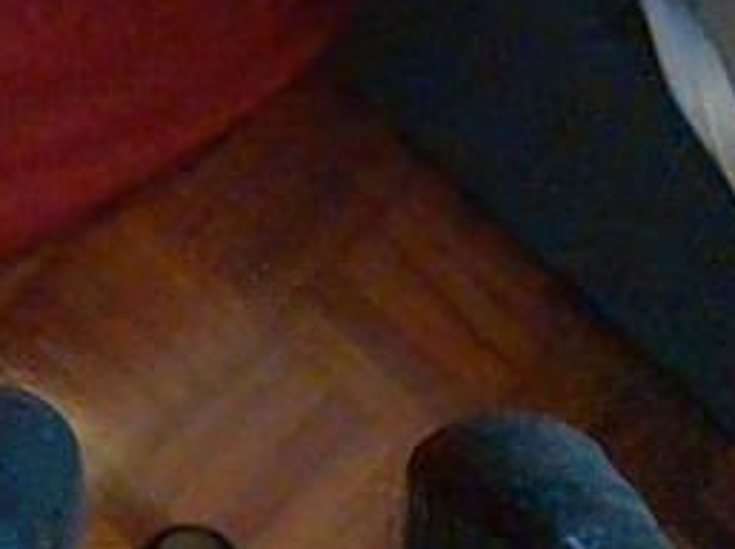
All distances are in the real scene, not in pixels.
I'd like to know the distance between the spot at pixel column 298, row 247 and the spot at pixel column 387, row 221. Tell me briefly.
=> I get 54mm.
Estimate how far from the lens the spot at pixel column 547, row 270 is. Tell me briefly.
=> 696mm from the camera.
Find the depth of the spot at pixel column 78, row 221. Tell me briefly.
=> 643mm or so.
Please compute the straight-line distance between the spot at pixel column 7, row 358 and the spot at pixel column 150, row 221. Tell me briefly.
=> They're about 113mm apart.
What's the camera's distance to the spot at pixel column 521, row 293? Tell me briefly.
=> I'd estimate 690mm.
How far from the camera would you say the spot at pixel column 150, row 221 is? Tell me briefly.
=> Roughly 652mm.
